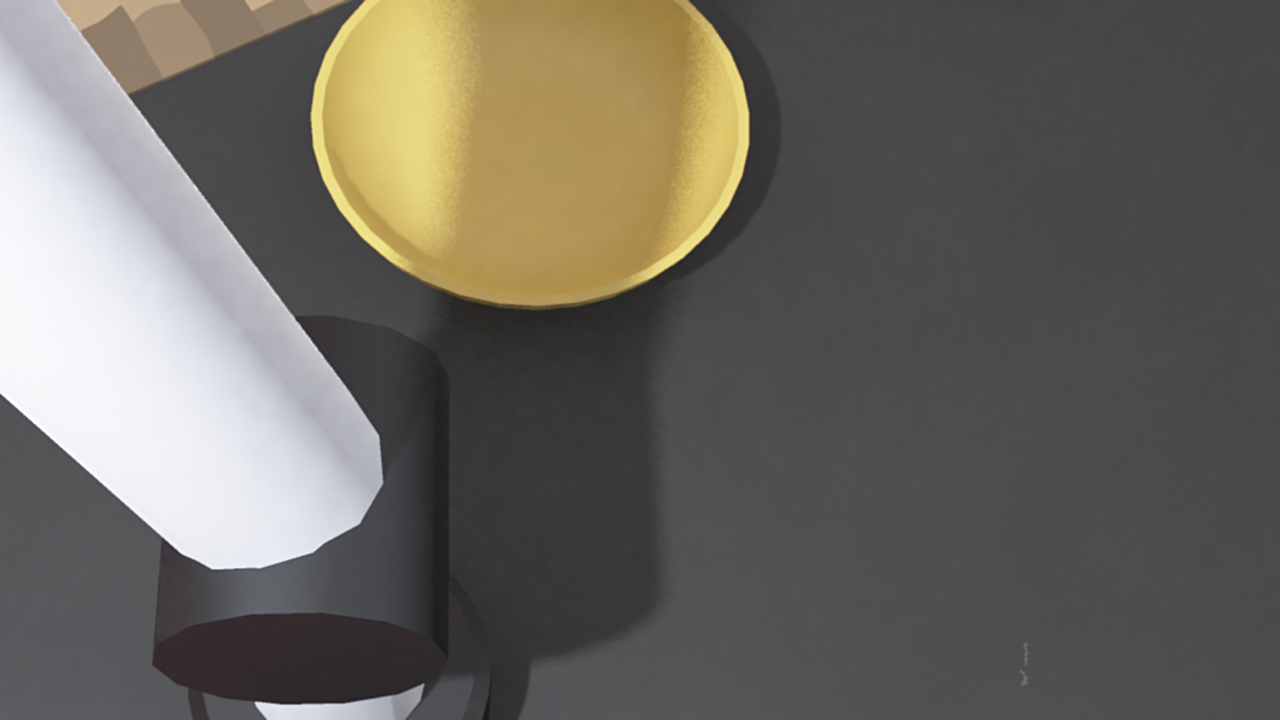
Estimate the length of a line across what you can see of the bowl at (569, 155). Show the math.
Physical span ~ 12.3 cm
Endpoints: (316, 155), (745, 155)
Span in pixels = 745 - 316 = 429 px
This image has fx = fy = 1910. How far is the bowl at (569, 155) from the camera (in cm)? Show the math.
Depth = focal length * physical span / span in pixels = 1910 * 12.3 / 429 = 54.8 cm
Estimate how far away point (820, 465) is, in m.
0.545
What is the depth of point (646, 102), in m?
0.588
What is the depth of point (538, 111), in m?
0.589
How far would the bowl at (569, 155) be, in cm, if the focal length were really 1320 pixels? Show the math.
Depth = focal length * physical span / span in pixels = 1320 * 12.3 / 429 = 37.8 cm
